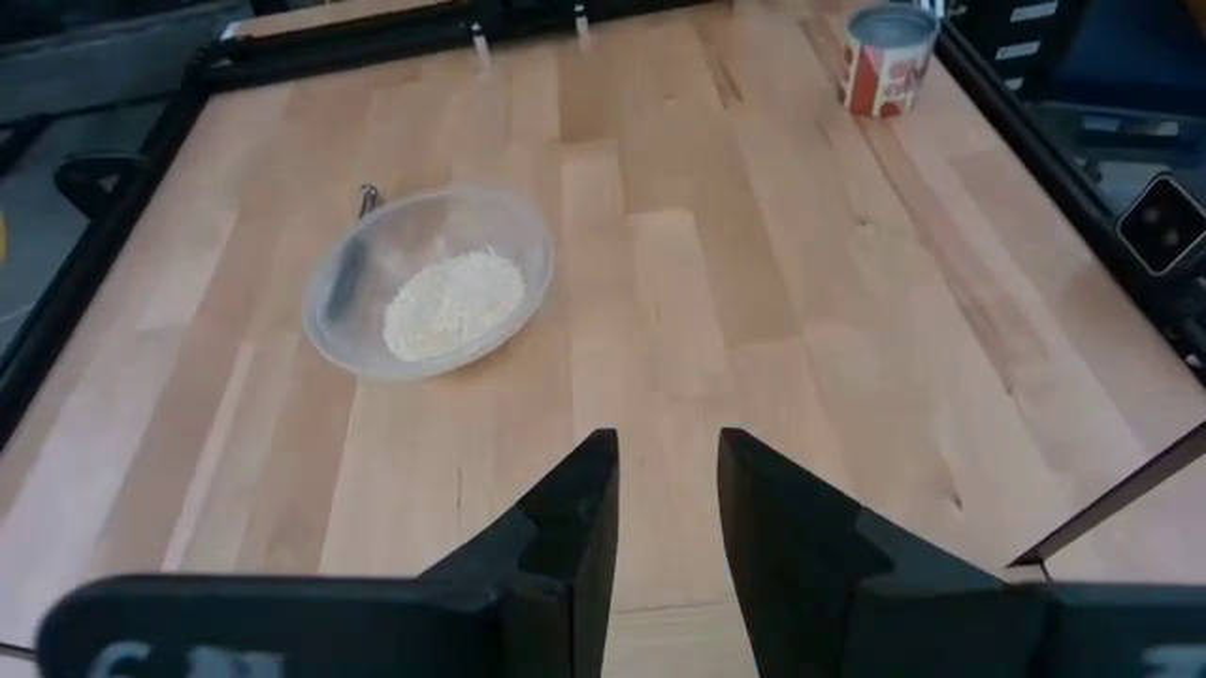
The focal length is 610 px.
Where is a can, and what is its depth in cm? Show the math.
Position in the image: (890, 29)
Edge pixels: (844, 56), (928, 64)
Size in pixels = sqrt((928 - 844)**2 + (64 - 56)**2) = 84 px
True size ~ 6.1 cm
Depth = focal length * true size / size in pixels = 610 * 6.1 / 84 = 44.3 cm
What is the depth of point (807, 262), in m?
0.40
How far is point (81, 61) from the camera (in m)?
3.14
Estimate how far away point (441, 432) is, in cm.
36.1
